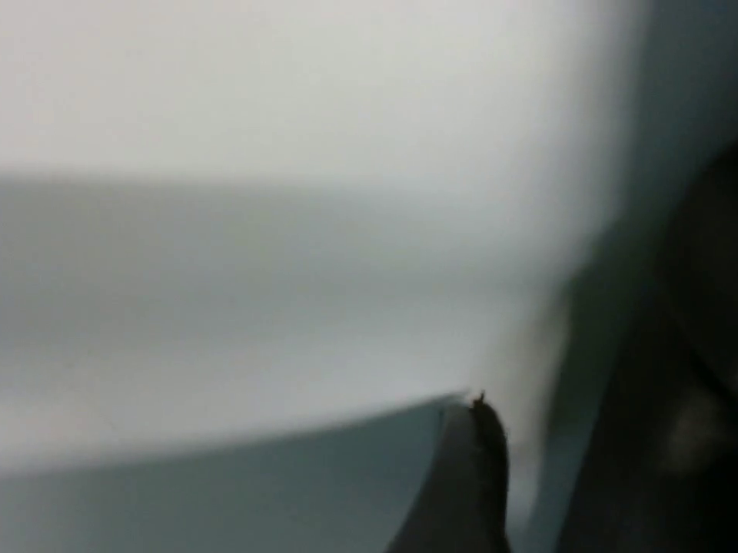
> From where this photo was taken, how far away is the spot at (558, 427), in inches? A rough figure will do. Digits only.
5
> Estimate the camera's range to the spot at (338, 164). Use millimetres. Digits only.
104
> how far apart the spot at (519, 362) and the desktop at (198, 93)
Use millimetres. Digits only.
67
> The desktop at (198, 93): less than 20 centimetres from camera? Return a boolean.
true
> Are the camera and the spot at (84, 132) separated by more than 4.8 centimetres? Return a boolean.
true
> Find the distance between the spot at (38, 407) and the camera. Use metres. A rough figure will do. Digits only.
0.10
